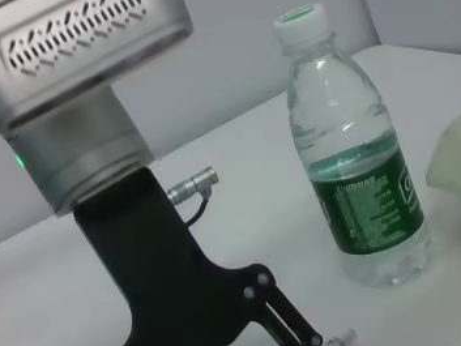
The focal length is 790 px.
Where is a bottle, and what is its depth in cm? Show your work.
Location: (340, 122)
Edge pixels: (299, 8), (396, 284)
Span in pixels = sqrt((396 - 299)^2 + (284 - 8)^2) = 293 px
Physical span: about 17.8 cm
Distance from the camera = focal length * physical span / span in pixels = 790 * 17.8 / 293 = 48.0 cm
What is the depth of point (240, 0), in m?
0.893
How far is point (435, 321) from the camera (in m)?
0.446
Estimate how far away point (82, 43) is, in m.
0.311
